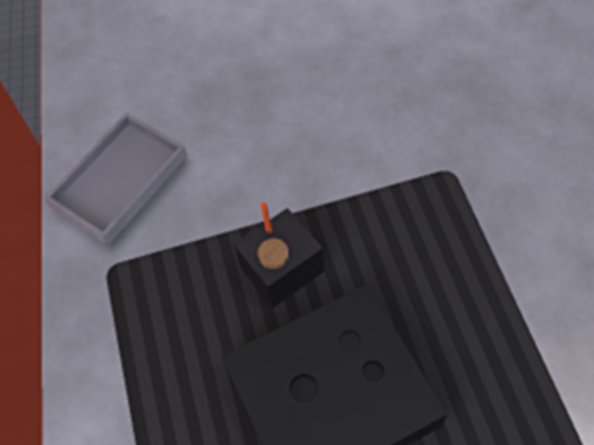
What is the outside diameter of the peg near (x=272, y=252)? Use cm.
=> 3 cm
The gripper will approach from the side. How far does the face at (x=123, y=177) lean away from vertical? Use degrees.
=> 90 degrees
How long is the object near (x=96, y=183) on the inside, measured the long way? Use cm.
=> 12 cm
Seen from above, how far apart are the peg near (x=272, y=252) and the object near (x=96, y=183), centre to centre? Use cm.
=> 20 cm
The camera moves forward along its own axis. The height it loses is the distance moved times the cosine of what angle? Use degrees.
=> 28 degrees
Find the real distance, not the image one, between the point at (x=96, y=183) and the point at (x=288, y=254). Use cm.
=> 24 cm
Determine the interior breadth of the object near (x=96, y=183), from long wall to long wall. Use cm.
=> 7 cm
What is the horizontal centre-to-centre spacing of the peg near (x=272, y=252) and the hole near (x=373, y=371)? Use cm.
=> 13 cm
